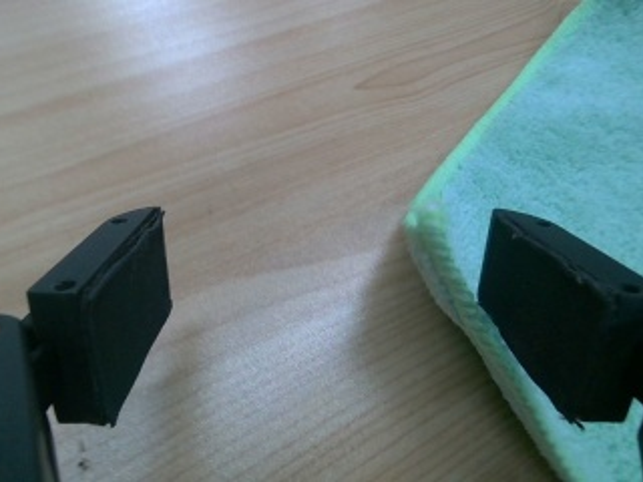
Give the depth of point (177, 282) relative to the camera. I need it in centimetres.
13.2cm from the camera.
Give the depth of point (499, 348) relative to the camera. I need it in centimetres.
10.2cm from the camera.
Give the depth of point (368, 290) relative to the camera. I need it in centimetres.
13.8cm from the camera.
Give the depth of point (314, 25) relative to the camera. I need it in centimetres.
20.5cm from the camera.
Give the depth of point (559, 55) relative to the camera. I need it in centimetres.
20.5cm from the camera.
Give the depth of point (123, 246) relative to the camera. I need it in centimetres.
8.1cm from the camera.
